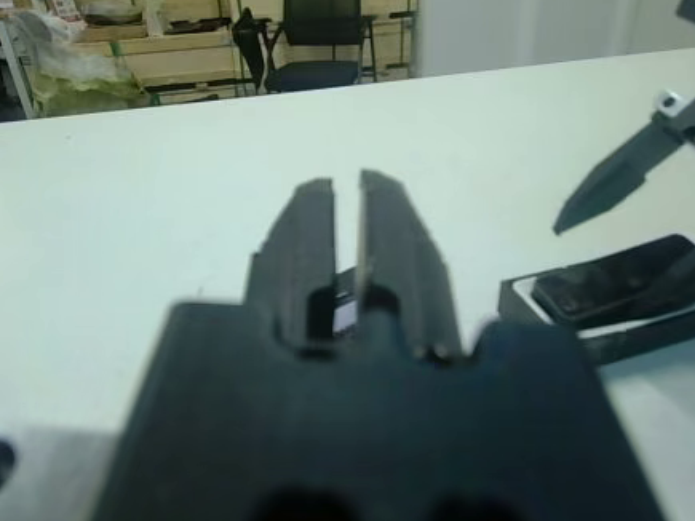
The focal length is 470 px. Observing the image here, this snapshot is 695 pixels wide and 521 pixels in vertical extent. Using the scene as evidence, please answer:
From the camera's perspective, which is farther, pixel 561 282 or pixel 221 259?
pixel 221 259

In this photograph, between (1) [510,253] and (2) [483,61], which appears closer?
(1) [510,253]

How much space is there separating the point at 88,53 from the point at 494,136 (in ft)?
8.129

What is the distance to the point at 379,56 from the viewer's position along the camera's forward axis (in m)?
2.716

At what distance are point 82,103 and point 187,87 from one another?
54.9 centimetres

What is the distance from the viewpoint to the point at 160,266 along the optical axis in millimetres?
324

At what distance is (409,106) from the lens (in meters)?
0.607

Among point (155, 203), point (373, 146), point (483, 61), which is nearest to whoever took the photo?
point (155, 203)

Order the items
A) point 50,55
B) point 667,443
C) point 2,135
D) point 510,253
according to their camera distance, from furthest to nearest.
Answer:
point 50,55 → point 2,135 → point 510,253 → point 667,443

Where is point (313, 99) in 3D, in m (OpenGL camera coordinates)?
(-0.048, 0.231, -0.661)

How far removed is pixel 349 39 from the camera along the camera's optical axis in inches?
96.26

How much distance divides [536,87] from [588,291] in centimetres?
50.9

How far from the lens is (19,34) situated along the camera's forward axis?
2.516 meters

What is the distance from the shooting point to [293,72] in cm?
236.7

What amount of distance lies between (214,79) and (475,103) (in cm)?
229.2

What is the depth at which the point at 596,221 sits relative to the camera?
0.336 meters

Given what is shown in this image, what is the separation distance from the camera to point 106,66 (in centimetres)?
225.1

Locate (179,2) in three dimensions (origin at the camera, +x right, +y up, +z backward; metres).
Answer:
(-0.978, 1.504, -2.630)

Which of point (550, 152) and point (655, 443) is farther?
point (550, 152)

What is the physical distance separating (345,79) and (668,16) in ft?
5.560

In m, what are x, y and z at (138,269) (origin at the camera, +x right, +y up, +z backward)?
(-0.143, -0.006, -0.321)

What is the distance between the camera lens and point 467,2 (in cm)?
244.5

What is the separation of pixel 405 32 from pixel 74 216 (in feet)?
8.761
